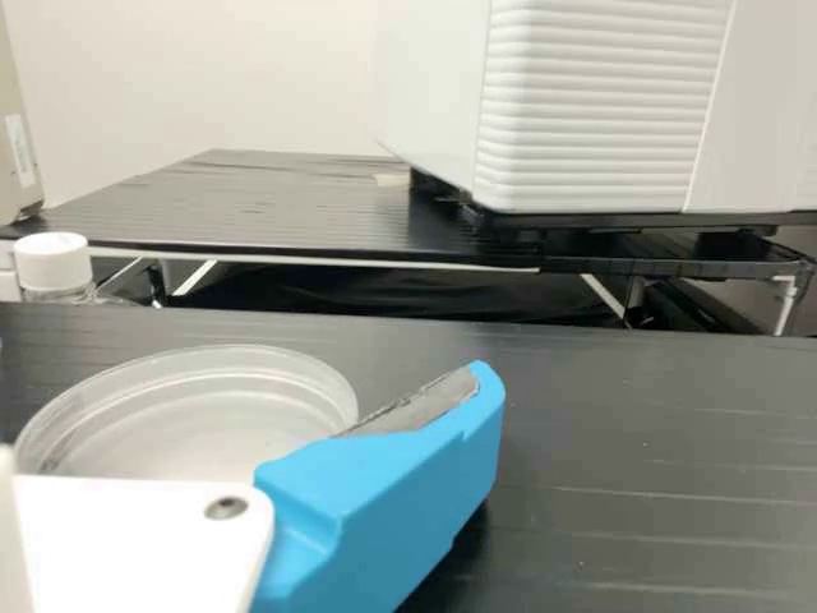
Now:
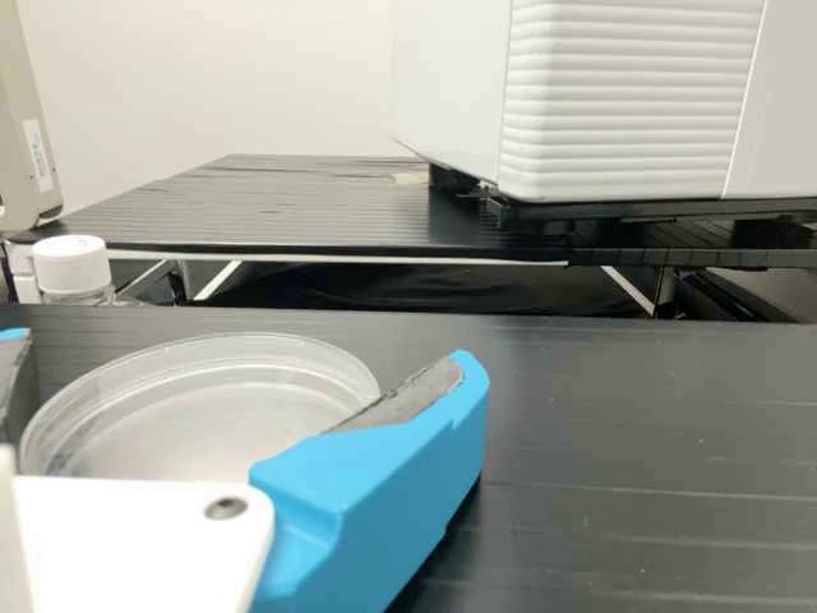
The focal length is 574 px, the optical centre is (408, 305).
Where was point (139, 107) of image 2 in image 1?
[119, 98]
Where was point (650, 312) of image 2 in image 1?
[620, 315]
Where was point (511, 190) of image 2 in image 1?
[484, 201]
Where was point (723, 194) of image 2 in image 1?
[684, 209]
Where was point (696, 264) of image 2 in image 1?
[659, 274]
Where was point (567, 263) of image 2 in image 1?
[538, 270]
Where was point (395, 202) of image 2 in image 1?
[375, 204]
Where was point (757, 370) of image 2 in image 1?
[704, 380]
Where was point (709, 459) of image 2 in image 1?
[652, 462]
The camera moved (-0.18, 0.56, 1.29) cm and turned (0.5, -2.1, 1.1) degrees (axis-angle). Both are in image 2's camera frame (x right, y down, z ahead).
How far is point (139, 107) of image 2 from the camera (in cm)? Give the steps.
Match in image 1: (119, 98)
Lens distortion: small
Corrected for the turn = (119, 98) rotated by (-0.5, 2.1, -1.1) degrees = (142, 112)
Disparity in y = 112 − 107 = 5 px, too small to triangulate
Estimated depth ≈ 102.5 cm
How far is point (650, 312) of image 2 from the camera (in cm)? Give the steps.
Match in image 1: (620, 315)
Lens distortion: small
Corrected for the turn = (620, 315) rotated by (-0.5, 2.1, -1.1) degrees = (644, 316)
Disparity in x = 644 − 650 = -6 px, too small to triangulate
Estimated depth ≈ 73.5 cm
